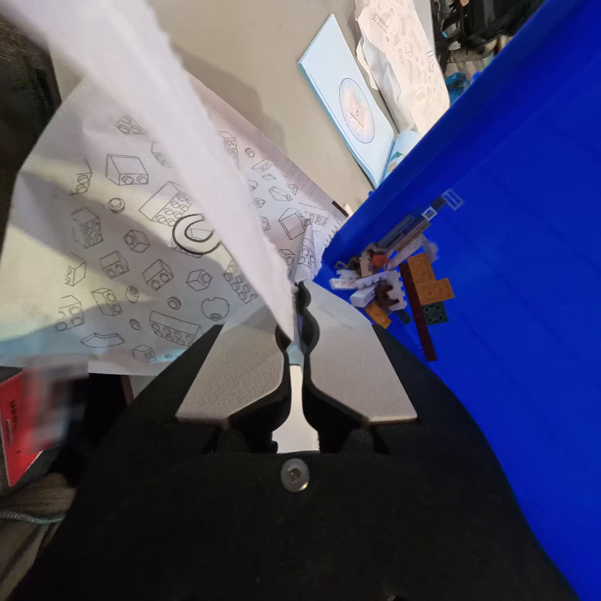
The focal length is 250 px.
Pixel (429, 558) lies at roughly 4 cm from the camera.
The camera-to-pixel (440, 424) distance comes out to 6 cm.
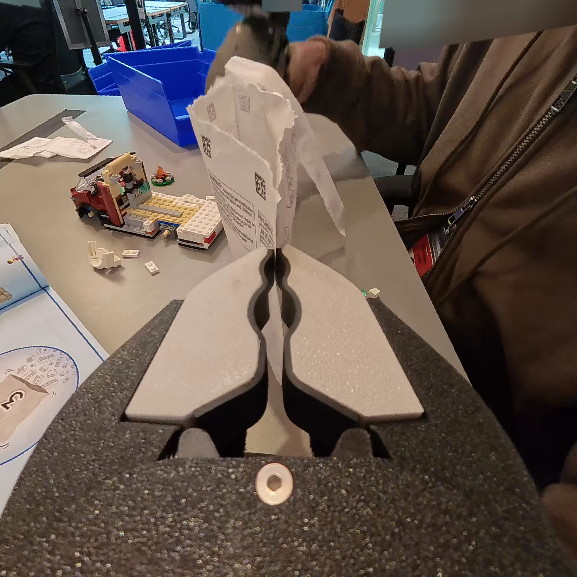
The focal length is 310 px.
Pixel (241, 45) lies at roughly 32 cm from the camera.
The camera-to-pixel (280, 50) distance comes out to 31 cm.
